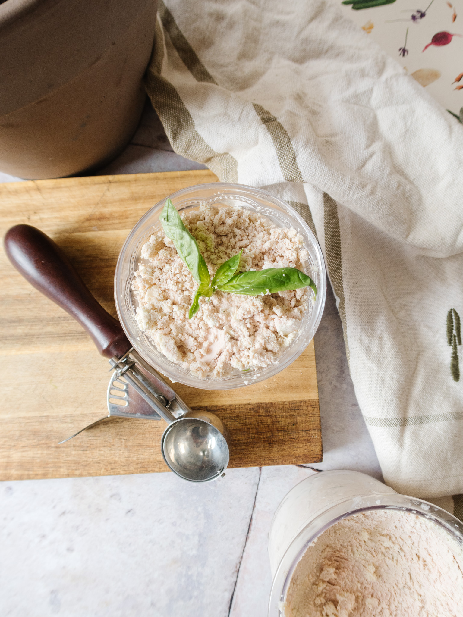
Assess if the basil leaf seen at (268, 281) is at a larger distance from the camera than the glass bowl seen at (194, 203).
nope

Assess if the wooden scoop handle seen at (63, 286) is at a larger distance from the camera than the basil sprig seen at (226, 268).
yep

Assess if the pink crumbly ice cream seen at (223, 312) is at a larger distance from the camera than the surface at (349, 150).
nope

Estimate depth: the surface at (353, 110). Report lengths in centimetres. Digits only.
35.3

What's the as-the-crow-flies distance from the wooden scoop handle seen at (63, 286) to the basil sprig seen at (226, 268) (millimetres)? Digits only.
118

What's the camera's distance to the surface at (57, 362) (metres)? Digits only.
0.365

